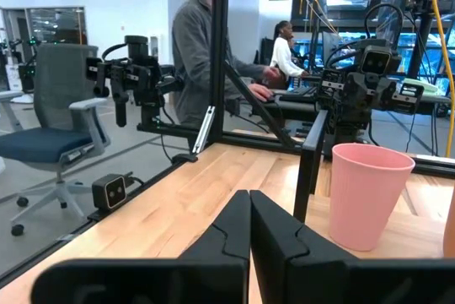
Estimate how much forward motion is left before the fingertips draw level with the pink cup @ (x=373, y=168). 15.0 cm
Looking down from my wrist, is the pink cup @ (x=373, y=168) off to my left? no
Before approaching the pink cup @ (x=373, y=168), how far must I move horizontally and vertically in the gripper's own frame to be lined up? right 13.3 cm, then down 5.1 cm
